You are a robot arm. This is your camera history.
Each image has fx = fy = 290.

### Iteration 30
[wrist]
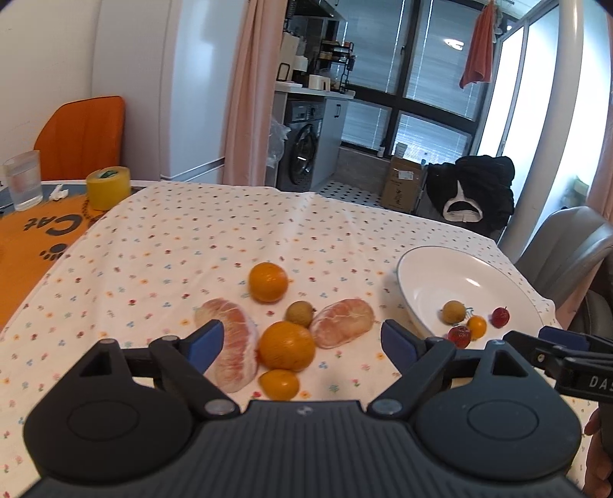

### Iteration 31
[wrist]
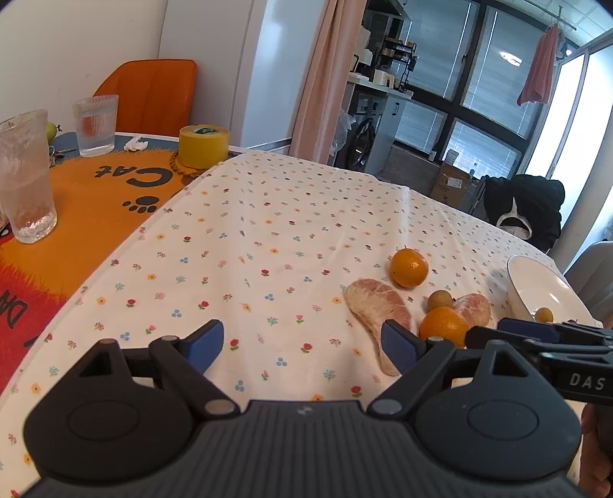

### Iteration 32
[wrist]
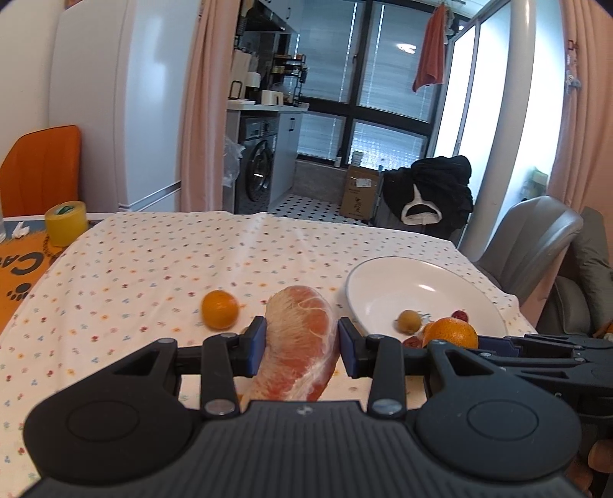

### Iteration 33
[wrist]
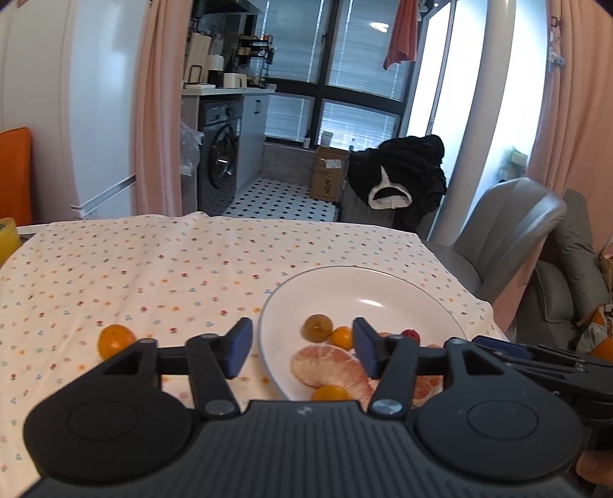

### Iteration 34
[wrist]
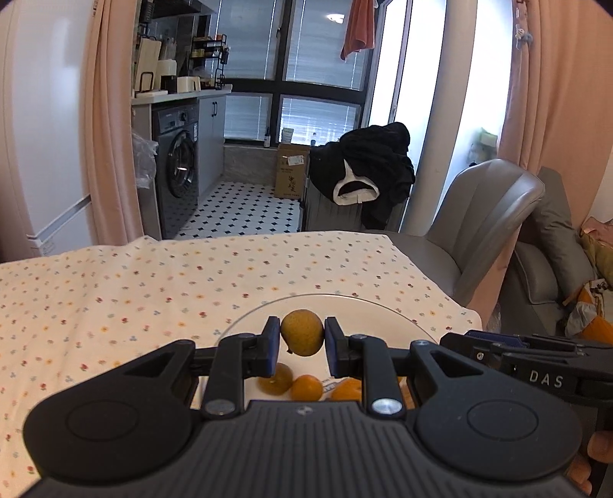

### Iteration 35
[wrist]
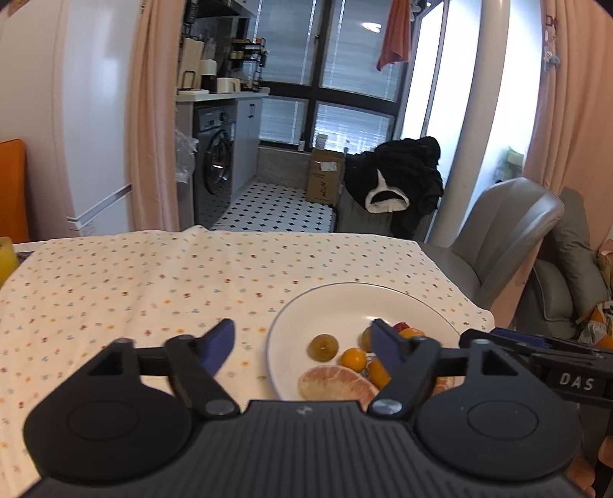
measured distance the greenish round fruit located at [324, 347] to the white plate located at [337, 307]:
6.1 cm
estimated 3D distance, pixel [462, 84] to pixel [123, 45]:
147.1 cm
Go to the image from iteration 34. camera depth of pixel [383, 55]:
180.5 cm
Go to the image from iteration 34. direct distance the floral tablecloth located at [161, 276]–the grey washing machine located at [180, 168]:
152.2 cm
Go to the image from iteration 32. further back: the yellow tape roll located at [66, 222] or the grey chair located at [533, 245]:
the grey chair
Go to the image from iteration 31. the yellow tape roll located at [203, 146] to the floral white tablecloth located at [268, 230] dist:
18.4 cm
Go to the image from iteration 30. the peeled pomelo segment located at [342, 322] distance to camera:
24.7 cm
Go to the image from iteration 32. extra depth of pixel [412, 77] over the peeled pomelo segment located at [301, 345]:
203.3 cm
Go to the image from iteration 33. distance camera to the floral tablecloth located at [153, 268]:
30.9 cm
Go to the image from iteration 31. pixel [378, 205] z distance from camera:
40.2 cm
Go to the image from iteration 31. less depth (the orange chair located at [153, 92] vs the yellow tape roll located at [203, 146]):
the yellow tape roll
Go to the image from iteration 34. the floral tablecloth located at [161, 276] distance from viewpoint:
31.8 cm
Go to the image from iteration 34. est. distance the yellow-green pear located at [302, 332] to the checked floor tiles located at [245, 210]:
209.3 cm
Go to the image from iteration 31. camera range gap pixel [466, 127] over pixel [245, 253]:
193.9 cm
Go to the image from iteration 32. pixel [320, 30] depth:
218.2 cm
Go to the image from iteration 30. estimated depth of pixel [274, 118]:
145.2 cm
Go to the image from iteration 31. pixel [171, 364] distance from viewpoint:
7.5 cm
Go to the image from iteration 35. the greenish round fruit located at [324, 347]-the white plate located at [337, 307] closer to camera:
the greenish round fruit
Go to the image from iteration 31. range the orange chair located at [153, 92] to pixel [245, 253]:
90.6 cm
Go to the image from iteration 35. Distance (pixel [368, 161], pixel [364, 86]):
163.9 cm
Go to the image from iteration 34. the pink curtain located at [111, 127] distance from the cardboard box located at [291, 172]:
163.1 cm
